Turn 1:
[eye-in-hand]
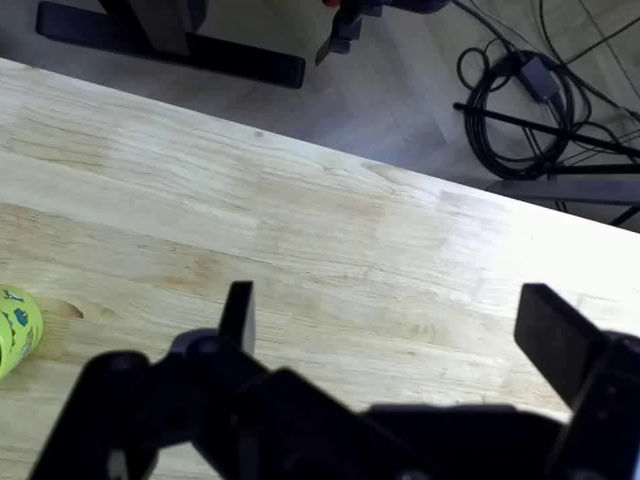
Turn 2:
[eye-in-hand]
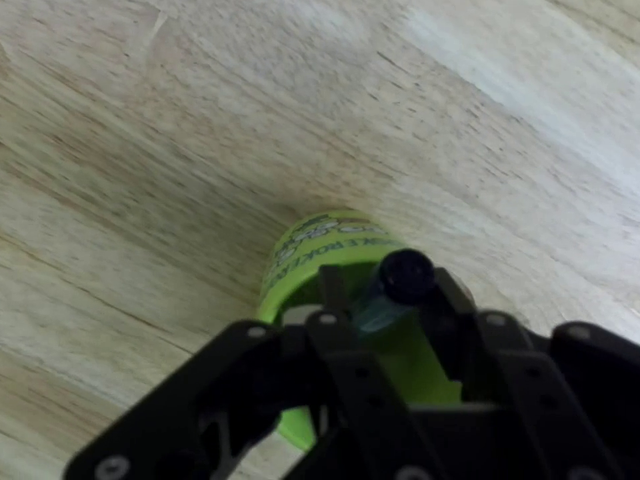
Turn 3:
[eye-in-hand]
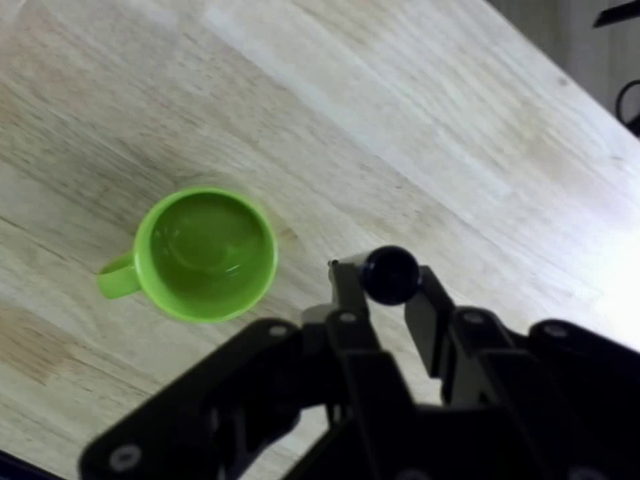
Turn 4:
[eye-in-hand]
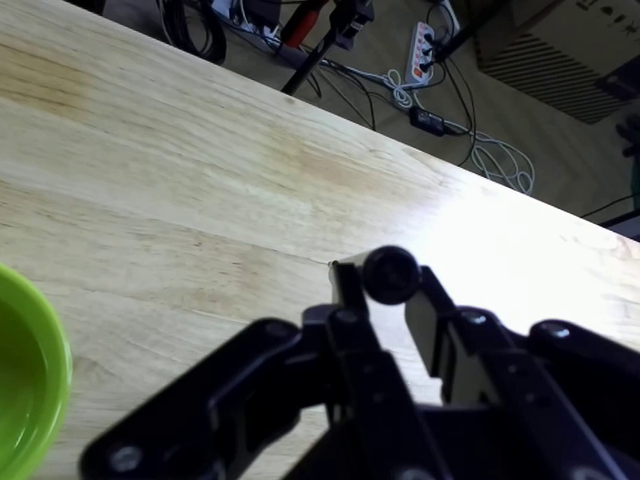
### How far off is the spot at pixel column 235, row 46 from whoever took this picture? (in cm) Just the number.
136.3

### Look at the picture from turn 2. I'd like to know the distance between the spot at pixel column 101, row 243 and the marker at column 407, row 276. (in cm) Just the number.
17.7

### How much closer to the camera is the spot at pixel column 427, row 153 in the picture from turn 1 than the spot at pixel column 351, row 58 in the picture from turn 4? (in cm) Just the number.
31.2

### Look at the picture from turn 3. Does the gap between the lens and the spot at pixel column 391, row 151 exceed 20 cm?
yes

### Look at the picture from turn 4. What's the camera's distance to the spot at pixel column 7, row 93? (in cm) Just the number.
27.2

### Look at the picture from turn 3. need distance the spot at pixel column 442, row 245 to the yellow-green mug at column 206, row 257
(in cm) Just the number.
19.8

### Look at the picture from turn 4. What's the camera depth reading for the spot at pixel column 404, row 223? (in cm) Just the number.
41.6

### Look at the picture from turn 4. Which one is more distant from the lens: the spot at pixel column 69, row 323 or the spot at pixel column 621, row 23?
spot at pixel column 621, row 23

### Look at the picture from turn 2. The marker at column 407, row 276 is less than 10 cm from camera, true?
no

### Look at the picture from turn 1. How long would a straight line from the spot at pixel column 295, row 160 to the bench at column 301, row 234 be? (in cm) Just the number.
8.2

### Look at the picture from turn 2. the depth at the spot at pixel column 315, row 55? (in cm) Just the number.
24.4

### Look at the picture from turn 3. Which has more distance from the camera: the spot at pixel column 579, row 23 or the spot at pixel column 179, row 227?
spot at pixel column 579, row 23

